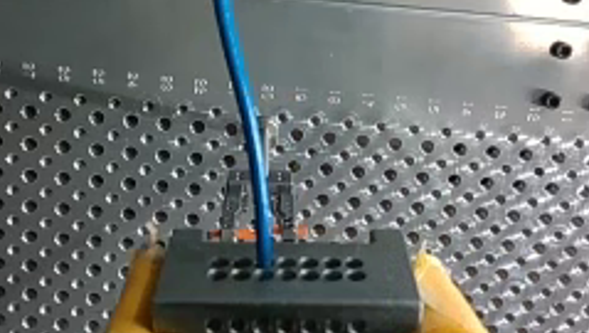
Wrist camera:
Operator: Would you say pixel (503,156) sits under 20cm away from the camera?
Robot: No
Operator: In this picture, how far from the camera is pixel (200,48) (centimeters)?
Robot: Approx. 43.0cm
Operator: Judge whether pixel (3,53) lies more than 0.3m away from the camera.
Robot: Yes
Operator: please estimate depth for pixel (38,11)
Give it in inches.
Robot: Approx. 16.5in
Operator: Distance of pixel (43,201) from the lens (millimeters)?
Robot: Approx. 454mm
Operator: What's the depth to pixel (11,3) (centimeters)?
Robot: Approx. 41.8cm
